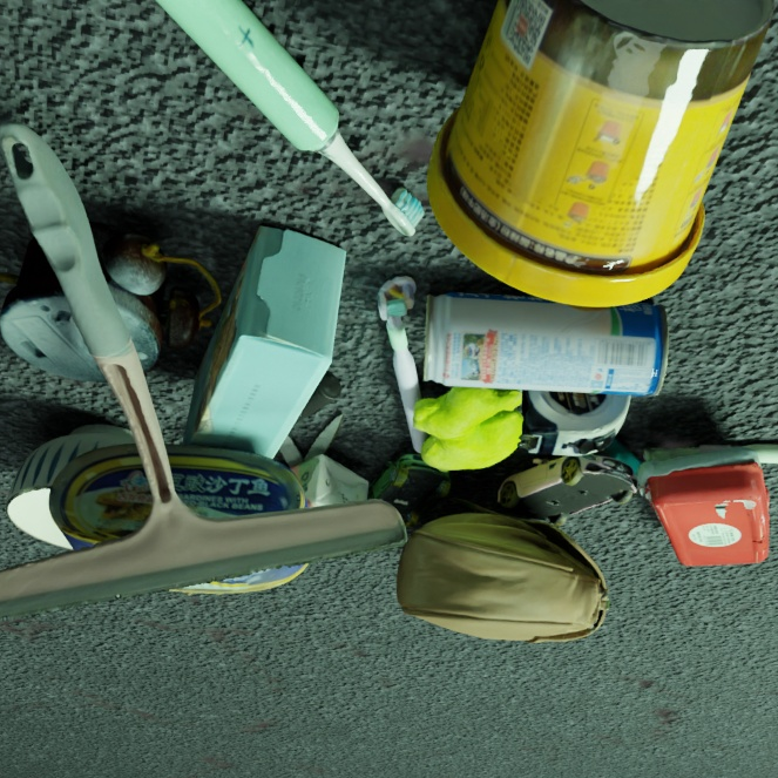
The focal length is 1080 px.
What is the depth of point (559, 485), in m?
0.755
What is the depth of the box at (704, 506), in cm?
78.3
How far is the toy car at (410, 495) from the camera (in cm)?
79.1
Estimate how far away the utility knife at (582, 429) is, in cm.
74.2
